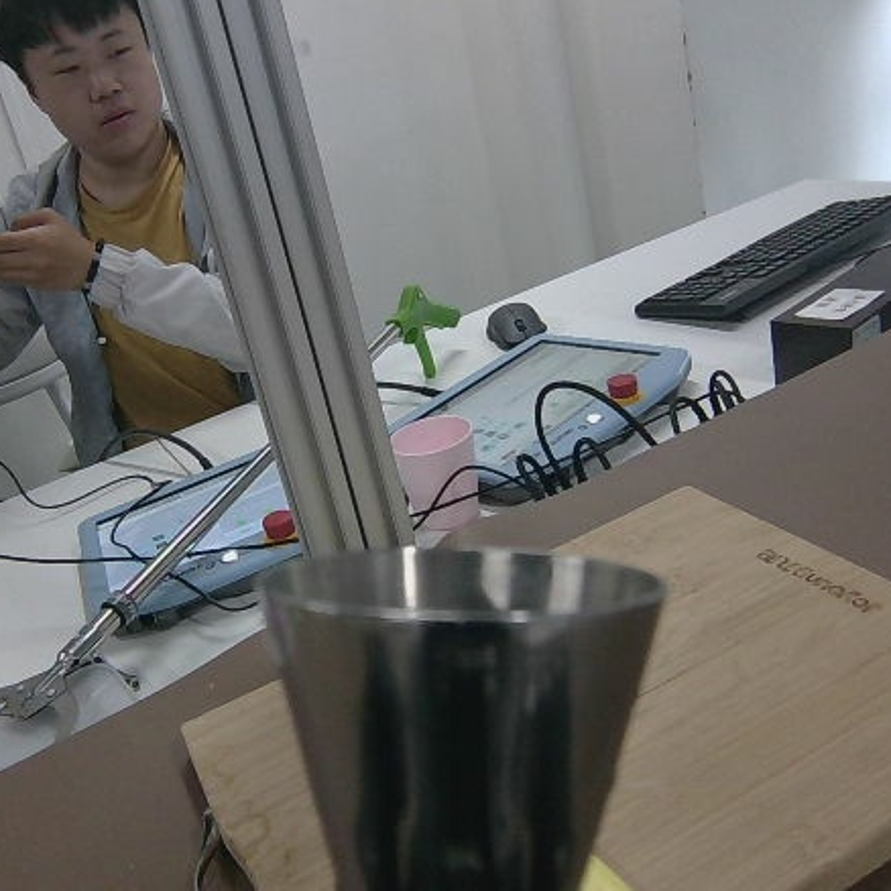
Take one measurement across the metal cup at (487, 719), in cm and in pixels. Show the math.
Actual size ≈ 7.0 cm
Edges: (293, 719), (629, 719)
Apparent size = 629 - 293 = 336 px
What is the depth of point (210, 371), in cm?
136.3
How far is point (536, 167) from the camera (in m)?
2.56
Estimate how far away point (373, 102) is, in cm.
254.6
